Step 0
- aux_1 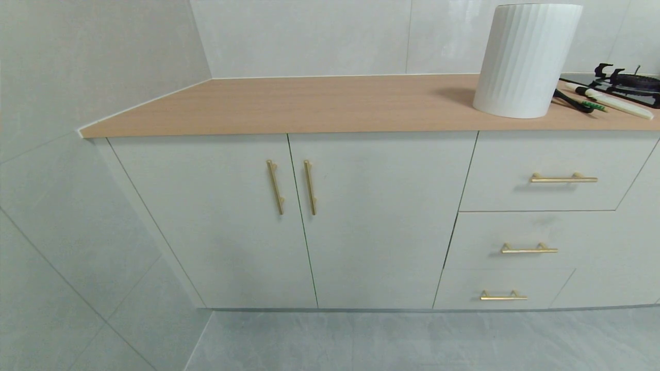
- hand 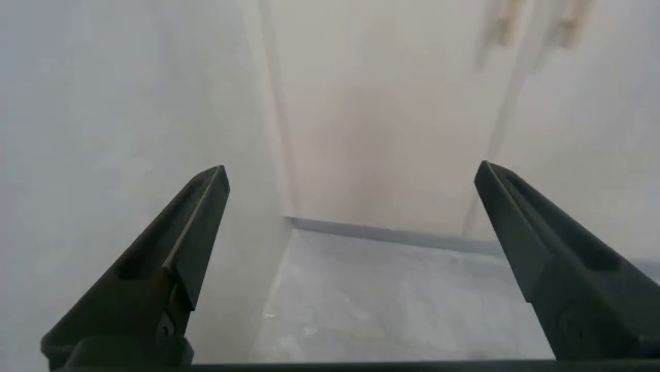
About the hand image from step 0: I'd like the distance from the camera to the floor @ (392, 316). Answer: 30.7 inches.
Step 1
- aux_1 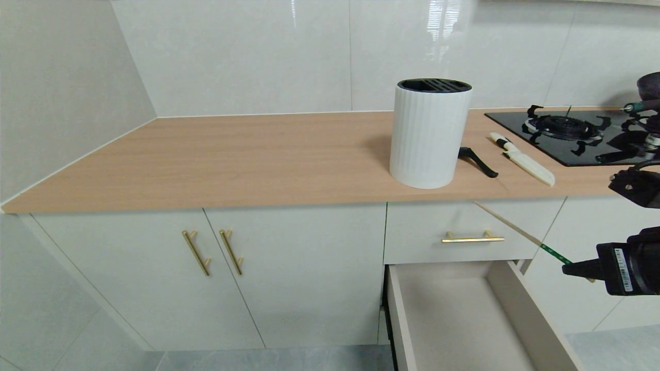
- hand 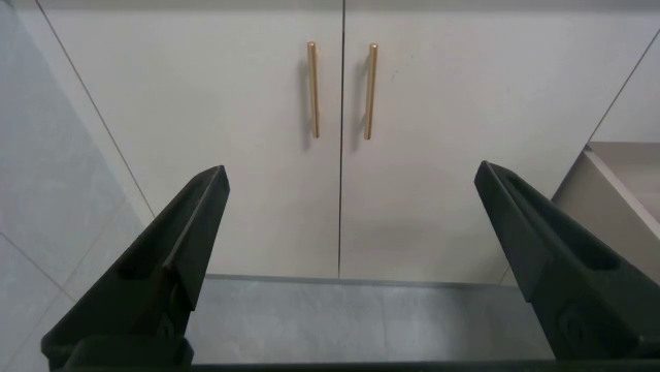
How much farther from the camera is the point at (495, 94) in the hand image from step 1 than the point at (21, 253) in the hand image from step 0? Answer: 9.2 inches.
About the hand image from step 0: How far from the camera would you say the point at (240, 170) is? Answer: 23.9 inches.
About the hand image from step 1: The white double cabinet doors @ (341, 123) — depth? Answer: 21.6 inches.
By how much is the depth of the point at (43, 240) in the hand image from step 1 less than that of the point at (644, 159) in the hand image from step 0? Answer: 3.0 inches.
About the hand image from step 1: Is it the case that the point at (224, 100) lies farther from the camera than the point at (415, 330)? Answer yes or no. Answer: No.
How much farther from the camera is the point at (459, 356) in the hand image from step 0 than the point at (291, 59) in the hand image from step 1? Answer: 9.5 inches.
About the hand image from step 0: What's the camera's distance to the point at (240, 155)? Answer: 23.5 inches.
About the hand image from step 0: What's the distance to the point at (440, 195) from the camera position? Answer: 28.7 inches.
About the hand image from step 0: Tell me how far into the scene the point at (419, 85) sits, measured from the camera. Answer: 22.7 inches.
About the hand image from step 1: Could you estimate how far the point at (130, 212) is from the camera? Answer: 27.6 inches.
